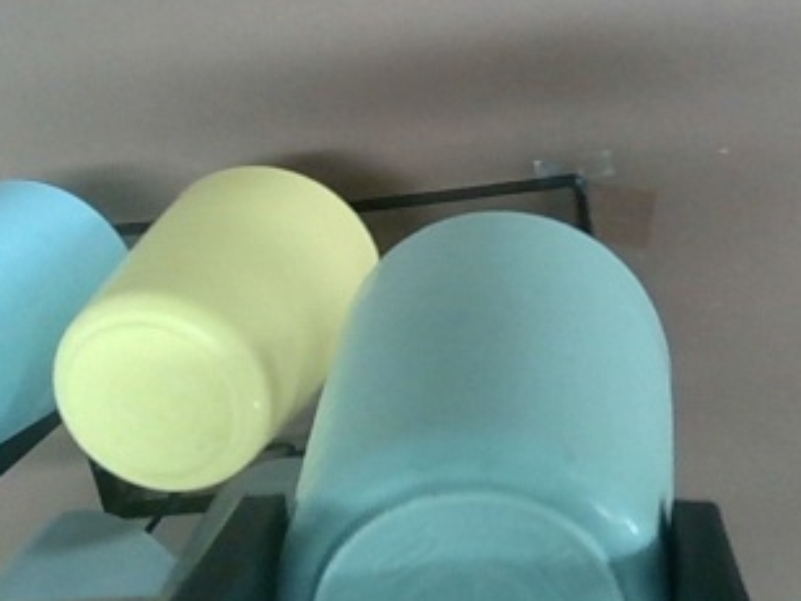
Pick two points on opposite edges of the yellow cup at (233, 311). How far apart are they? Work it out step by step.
Actual size ≈ 10.4 cm
Edge pixels: (97, 462), (338, 195)
Size in pixels = √((338 - 97)² + (462 - 195)²) = 360 px
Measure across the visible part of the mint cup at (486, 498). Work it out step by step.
Actual size ≈ 5.4 cm
Edge pixels: (297, 491), (670, 505)
Size in pixels = √((670 - 297)² + (505 - 491)²) = 373 px
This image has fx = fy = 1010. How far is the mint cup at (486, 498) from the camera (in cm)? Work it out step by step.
Distance from the camera = focal length · actual size / size in pixels = 1010 · 5.4 / 373 = 14.6 cm
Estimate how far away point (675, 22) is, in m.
0.380
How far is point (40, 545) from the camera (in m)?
0.350
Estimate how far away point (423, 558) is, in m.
0.135
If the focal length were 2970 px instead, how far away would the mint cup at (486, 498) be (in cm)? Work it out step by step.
Distance from the camera = focal length · actual size / size in pixels = 2970 · 5.4 / 373 = 43.0 cm
